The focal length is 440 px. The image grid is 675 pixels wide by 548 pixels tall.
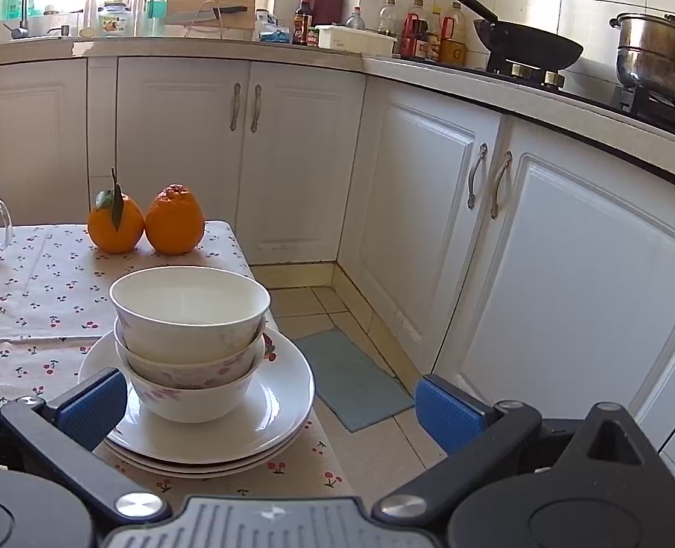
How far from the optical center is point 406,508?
5.5cm

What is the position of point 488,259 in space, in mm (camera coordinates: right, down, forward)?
(320, -29, 914)

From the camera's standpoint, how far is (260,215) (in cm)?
141.7

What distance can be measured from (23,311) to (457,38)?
1.671 metres

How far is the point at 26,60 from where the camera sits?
87.4cm

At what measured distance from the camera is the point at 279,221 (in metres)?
1.458

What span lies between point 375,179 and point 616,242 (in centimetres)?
82.2

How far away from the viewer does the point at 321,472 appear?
1.033 ft

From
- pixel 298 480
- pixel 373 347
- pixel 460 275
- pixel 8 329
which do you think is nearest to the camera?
pixel 298 480

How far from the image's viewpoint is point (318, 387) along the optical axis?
3.861ft

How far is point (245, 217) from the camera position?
1.403 metres

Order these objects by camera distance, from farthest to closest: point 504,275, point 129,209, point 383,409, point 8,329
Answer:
1. point 383,409
2. point 504,275
3. point 129,209
4. point 8,329

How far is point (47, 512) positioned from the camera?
0.043 m

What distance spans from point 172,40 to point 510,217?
0.937m

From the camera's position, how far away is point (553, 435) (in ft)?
0.268

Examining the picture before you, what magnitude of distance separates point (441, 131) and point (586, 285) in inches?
20.07

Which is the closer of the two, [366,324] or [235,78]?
[235,78]

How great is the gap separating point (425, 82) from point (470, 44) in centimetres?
73.0

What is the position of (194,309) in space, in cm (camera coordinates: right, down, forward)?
(-10.5, 2.6, 31.8)

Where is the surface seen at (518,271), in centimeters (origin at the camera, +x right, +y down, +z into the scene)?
(35.9, -0.4, 83.9)

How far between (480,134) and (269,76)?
652 millimetres

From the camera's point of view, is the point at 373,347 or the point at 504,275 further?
the point at 373,347

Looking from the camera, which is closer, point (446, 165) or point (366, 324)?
point (446, 165)
